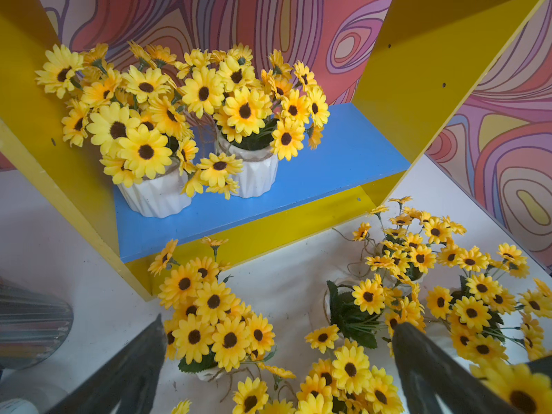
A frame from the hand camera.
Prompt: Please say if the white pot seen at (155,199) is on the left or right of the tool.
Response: left

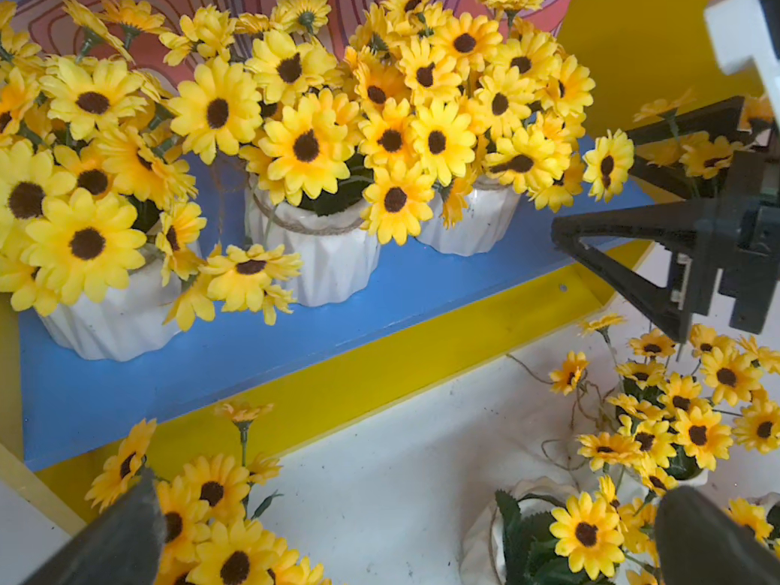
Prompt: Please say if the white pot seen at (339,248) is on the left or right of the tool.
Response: left

